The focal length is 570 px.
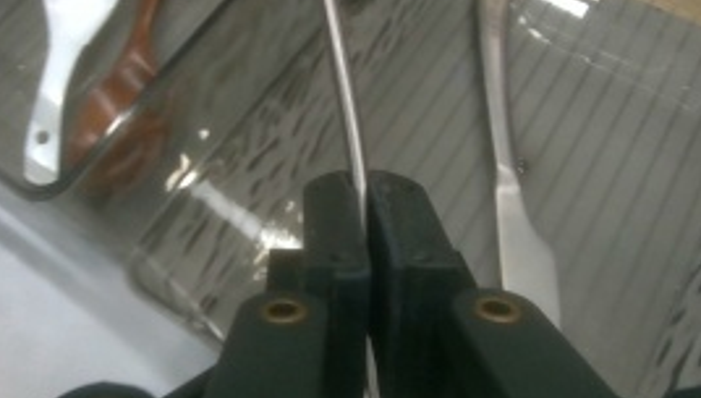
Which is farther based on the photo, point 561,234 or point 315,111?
point 561,234

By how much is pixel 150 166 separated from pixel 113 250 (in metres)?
0.045

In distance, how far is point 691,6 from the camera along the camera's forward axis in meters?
0.279

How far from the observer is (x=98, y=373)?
0.697 ft

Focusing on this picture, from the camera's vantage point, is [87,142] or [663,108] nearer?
[87,142]

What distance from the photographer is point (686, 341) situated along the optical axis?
20.2cm

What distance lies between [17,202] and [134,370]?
0.306 ft

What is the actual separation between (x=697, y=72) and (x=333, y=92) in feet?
0.561

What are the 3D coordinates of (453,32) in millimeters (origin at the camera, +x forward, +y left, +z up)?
(274, -49, 80)

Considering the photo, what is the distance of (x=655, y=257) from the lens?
0.766ft

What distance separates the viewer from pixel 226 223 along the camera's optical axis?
19.4 centimetres

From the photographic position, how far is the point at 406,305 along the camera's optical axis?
77mm

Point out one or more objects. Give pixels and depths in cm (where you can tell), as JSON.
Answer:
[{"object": "glossy white ceramic spoon", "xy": [66, 35], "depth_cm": 25.3}, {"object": "thin silver metal handle", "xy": [336, 35]}, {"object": "reddish-brown wooden spoon", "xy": [134, 48], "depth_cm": 25.0}, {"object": "silver metal utensil", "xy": [521, 242], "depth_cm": 23.0}]

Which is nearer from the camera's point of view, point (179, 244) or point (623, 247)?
point (179, 244)

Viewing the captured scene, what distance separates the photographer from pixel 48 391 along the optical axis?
0.209 m

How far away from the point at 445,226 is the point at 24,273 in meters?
0.175

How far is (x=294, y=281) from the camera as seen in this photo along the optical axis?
0.082 m

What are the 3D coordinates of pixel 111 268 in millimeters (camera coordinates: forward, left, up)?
(228, 98, -29)
